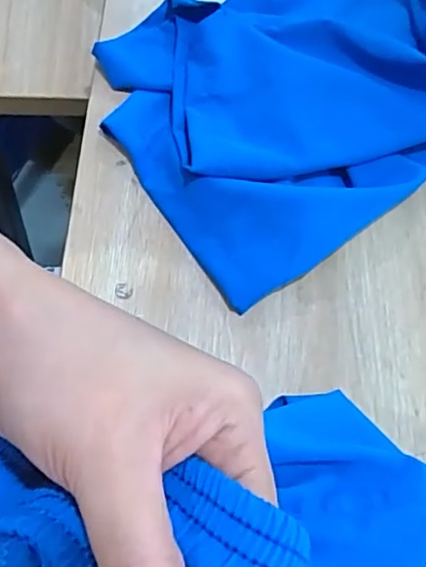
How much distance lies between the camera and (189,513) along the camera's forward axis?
16.7cm

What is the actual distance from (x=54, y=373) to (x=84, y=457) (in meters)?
0.023

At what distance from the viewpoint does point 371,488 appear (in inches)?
13.37

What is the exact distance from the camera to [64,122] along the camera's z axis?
1.686 feet

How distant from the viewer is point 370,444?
351mm

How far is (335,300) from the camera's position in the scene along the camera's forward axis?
421 millimetres

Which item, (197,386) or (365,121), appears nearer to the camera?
(197,386)

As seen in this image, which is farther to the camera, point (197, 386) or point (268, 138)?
point (268, 138)

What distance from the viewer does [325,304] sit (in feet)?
1.376

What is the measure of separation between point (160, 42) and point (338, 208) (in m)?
0.201

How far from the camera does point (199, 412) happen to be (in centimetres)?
16.8

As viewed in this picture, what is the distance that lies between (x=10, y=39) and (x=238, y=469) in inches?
19.02

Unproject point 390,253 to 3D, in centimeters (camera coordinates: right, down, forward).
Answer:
(12.4, -2.3, 44.0)

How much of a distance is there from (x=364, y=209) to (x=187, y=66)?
0.174 metres

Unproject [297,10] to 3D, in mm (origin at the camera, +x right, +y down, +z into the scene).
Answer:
(68, -223, 482)

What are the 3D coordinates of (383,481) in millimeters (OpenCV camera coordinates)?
(90, 105, 340)

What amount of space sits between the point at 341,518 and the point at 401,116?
0.914 feet

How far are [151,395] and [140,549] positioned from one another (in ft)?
0.122

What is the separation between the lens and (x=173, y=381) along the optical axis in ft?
0.554

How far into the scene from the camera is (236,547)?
159 mm
